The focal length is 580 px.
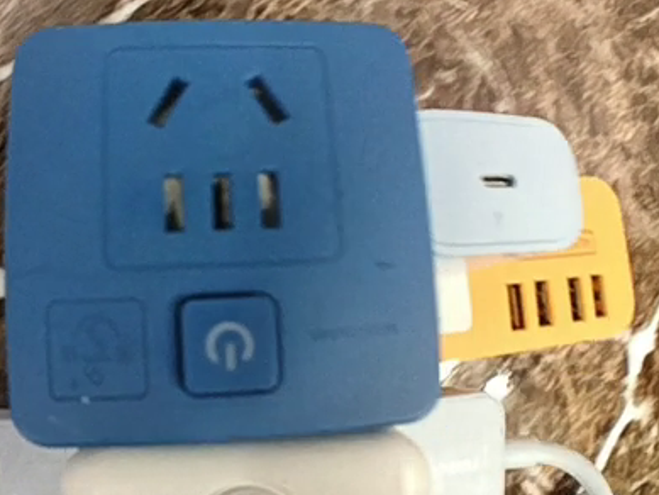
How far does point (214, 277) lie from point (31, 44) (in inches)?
1.64

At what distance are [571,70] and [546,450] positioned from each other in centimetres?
14.0

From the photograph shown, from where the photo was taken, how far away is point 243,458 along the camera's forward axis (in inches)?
2.98

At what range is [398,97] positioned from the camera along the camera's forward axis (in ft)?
0.27

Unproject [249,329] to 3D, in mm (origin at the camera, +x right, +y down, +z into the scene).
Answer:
(-10, 10, 73)

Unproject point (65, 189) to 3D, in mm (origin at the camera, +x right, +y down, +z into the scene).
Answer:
(-34, -8, 69)

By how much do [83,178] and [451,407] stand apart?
0.11m

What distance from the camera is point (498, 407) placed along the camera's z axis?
0.490 ft

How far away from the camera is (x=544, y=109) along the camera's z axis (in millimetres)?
203

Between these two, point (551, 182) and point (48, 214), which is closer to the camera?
point (48, 214)

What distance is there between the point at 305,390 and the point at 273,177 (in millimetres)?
28

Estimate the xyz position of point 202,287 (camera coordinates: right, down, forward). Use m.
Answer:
(-0.016, 0.005, 0.072)

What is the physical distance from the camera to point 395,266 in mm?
79

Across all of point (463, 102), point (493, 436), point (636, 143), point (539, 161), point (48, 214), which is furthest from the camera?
point (636, 143)

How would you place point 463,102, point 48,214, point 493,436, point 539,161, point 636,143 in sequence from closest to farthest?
point 48,214 → point 539,161 → point 493,436 → point 463,102 → point 636,143

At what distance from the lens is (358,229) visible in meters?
0.08

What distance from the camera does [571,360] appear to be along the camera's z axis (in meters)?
0.20

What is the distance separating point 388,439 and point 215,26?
0.212 ft

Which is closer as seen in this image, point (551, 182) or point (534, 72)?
point (551, 182)

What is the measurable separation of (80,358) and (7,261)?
1.6 centimetres

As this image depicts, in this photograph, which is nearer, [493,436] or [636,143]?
[493,436]

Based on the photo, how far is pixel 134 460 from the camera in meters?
0.07

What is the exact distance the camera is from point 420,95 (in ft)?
0.62
